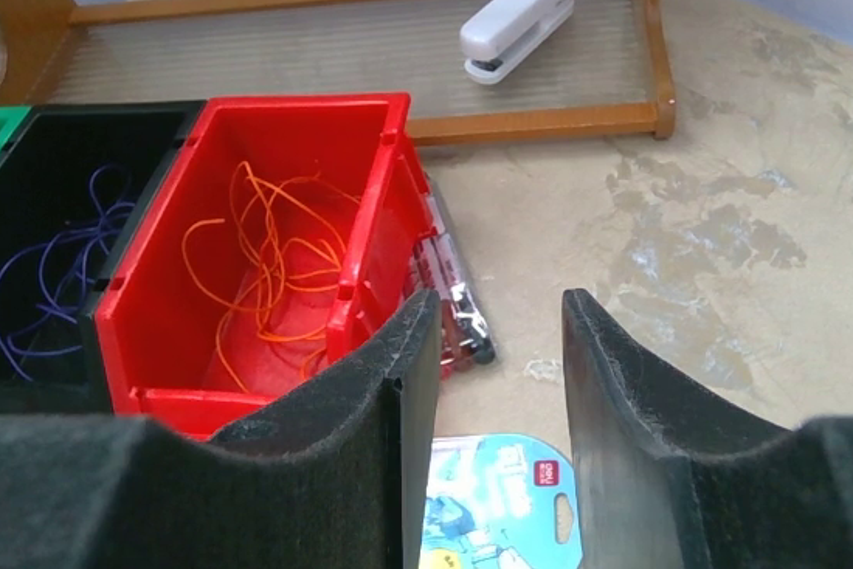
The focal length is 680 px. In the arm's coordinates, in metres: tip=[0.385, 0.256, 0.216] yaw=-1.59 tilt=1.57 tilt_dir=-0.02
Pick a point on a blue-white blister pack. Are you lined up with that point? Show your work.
Blue-white blister pack: at (501, 478)
Where the gripper would land if it went straight down: (555, 542)
Error right in the image ~ -0.025 m
Error up in the image ~ 0.030 m
Image right, in the arm's axes = (cos(yaw), sin(yaw)) = (cos(-1.59), sin(-1.59)) = (-0.019, -1.000)
Image up, in the arm's axes = (-sin(yaw), cos(yaw)) = (1.000, -0.019)
Move = error right * image right + error up * image up = -0.025 * (-0.019, -1.000) + 0.030 * (1.000, -0.019) = (0.030, 0.024) m
Goal = tip + move = (0.385, 0.256) + (0.030, 0.024) = (0.415, 0.280) m
Distance to move = sqrt(0.030**2 + 0.024**2) = 0.038 m
Lined up (within 0.02 m)? 0.038 >= 0.02, so no
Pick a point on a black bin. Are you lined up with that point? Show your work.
Black bin: at (81, 166)
Where the gripper would land if it went straight down: (555, 542)
Error right in the image ~ -0.287 m
Error up in the image ~ 0.215 m
Image right, in the arm's axes = (cos(yaw), sin(yaw)) = (cos(-1.59), sin(-1.59)) = (-0.019, -1.000)
Image up, in the arm's axes = (-sin(yaw), cos(yaw)) = (1.000, -0.019)
Move = error right * image right + error up * image up = -0.287 * (-0.019, -1.000) + 0.215 * (1.000, -0.019) = (0.220, 0.283) m
Goal = tip + move = (0.385, 0.256) + (0.220, 0.283) = (0.605, 0.539) m
Distance to move = sqrt(0.220**2 + 0.283**2) = 0.358 m
Lined up (within 0.02 m)? 0.358 >= 0.02, so no
